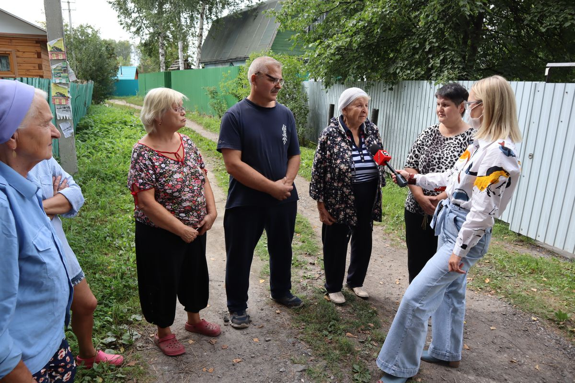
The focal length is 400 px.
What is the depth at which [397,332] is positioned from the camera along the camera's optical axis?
8.80 feet

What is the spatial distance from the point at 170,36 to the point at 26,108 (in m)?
29.4

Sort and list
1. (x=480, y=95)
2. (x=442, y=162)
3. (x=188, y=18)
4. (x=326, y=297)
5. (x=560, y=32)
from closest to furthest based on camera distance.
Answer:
(x=480, y=95), (x=442, y=162), (x=326, y=297), (x=560, y=32), (x=188, y=18)

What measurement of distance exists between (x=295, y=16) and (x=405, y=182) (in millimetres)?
9685

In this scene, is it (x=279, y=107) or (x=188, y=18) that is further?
(x=188, y=18)

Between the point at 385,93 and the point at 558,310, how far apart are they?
6644 millimetres

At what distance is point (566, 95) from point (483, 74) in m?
3.41

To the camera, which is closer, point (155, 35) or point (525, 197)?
point (525, 197)

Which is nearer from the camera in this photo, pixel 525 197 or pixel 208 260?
pixel 208 260

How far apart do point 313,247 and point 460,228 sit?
111 inches

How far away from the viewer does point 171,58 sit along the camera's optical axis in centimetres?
4009

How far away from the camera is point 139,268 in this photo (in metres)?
2.88

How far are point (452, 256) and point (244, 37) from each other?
86.6ft

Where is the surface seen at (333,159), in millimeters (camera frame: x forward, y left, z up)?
(3553, -407, 285)

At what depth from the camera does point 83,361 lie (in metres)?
2.74

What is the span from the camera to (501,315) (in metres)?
3.85

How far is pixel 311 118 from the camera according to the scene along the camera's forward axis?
13.2 m

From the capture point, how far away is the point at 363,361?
3.07 meters

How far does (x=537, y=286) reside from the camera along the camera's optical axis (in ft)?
14.4

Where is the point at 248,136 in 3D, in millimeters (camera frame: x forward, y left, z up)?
(3236, 310, 444)

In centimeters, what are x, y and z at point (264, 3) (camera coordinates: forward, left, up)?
(2775, 160, 1294)

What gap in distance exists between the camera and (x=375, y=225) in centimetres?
633

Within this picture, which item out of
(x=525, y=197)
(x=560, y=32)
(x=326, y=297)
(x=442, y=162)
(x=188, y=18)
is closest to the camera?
(x=442, y=162)
